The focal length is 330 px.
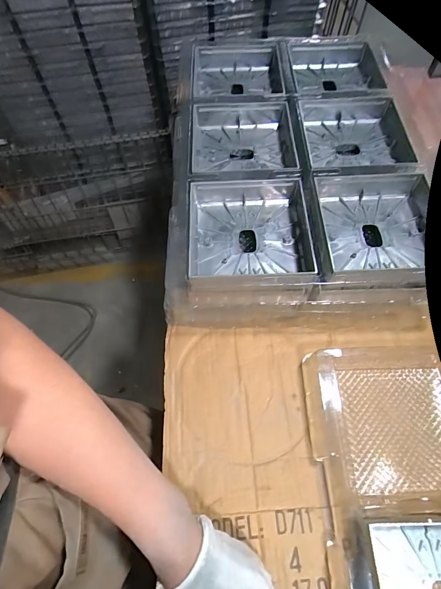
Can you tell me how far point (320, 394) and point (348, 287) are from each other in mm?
132

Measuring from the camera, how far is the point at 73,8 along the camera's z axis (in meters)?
0.838

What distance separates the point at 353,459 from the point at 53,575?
0.300 m

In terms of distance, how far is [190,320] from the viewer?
0.435m

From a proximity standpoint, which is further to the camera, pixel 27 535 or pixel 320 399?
pixel 320 399

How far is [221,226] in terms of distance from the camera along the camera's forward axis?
40.7 cm

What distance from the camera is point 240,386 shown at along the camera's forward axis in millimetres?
394

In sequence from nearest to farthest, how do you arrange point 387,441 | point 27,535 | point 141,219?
1. point 27,535
2. point 387,441
3. point 141,219

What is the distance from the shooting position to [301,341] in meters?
0.426

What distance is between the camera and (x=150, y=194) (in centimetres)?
106.0

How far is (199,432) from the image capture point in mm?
373

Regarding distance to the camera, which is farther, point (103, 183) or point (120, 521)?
point (103, 183)

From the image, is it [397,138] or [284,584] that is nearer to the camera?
[284,584]

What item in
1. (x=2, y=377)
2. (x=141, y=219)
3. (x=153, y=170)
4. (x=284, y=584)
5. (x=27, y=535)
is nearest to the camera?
(x=2, y=377)

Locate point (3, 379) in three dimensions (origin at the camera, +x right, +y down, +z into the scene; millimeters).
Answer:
(-158, 62, 240)

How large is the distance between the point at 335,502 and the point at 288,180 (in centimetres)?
36.6

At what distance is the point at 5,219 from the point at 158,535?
3.863ft

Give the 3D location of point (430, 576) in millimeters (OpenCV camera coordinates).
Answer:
(195, 262, 305)

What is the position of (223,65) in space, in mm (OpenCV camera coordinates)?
(5, -421, 604)

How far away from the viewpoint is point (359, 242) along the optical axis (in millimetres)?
397

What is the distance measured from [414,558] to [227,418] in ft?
0.711

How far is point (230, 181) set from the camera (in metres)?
0.407

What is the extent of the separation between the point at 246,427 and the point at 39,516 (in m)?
0.210
